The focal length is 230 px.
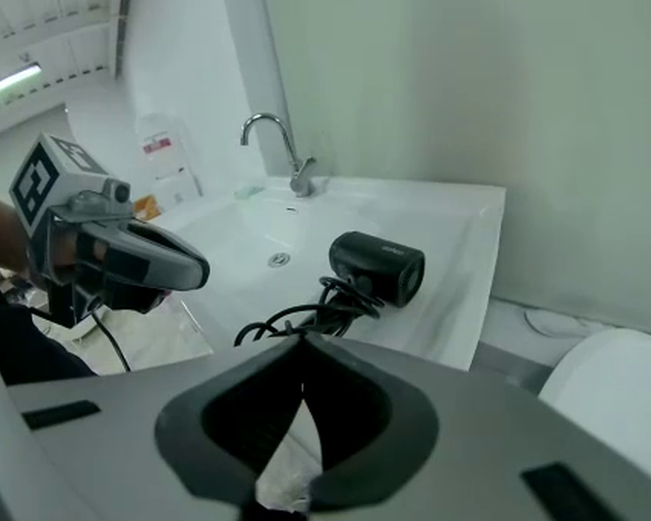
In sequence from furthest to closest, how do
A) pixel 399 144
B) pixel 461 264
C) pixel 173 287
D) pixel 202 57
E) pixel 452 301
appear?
pixel 202 57, pixel 399 144, pixel 461 264, pixel 452 301, pixel 173 287

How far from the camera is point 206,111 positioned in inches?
33.08

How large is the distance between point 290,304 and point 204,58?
1004 millimetres

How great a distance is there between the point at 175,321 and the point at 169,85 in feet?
5.070

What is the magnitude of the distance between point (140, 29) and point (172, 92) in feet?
2.887

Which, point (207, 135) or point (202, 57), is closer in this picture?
point (202, 57)

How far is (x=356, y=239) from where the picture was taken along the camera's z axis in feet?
1.007

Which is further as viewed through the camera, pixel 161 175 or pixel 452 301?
pixel 161 175

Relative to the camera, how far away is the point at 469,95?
0.390 meters

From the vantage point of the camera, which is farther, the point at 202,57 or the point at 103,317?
the point at 103,317

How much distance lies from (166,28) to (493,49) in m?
1.514

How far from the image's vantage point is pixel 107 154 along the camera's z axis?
2540mm

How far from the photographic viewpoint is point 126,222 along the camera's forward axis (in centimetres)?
16.4

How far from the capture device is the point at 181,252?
0.153m

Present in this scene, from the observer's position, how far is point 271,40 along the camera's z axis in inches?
22.86

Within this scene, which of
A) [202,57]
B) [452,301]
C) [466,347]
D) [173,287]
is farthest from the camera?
[202,57]

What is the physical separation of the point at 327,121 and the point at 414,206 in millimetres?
420

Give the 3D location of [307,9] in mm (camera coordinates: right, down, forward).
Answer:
(-42, -741, 448)

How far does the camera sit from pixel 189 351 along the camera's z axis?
1211 mm

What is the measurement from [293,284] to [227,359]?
474 mm

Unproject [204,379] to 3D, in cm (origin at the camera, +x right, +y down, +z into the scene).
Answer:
(-3.9, 4.1, 6.9)

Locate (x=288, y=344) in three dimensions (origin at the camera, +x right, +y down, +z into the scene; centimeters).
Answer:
(-1.6, 3.8, 10.2)

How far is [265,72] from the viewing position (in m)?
0.628
